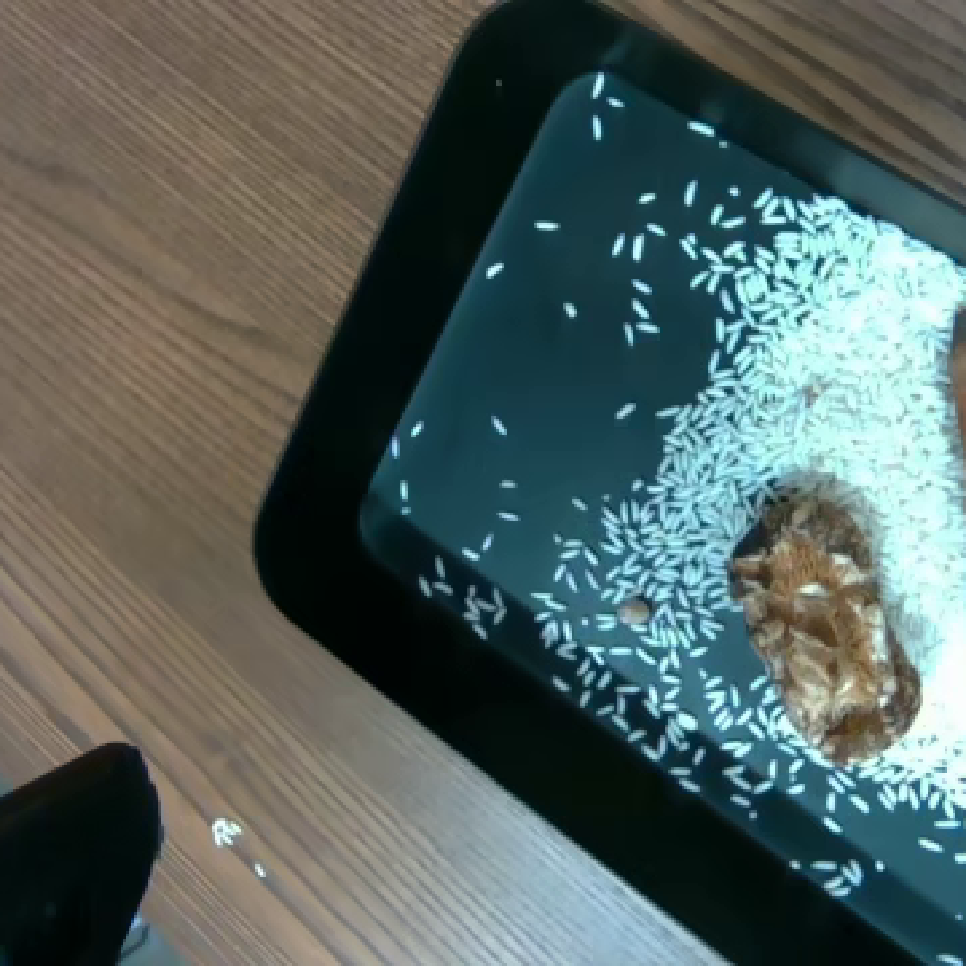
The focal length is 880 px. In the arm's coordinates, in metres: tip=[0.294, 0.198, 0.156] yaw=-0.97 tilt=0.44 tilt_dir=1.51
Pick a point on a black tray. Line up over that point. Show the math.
Black tray: pixel (693, 860)
Where the gripper would land: (764, 519)
Offset right in the image: about -0.015 m
Offset up in the image: about -0.105 m
Image right, in the arm's axes = (cos(yaw), sin(yaw)) = (cos(-0.97), sin(-0.97)) = (0.565, -0.825)
Image up, in the arm's axes = (-sin(yaw), cos(yaw)) = (0.825, 0.565)
Move = offset right * image right + offset up * image up = -0.015 * (0.565, -0.825) + (-0.105) * (0.825, 0.565) = (-0.095, -0.047) m
Target = tip + move = (0.294, 0.198) + (-0.095, -0.047) = (0.199, 0.151) m
Length of the move = sqrt((-0.095)^2 + (-0.047)^2) = 0.106 m
Lined up already (within 0.02 m)? 0.106 >= 0.02, so no
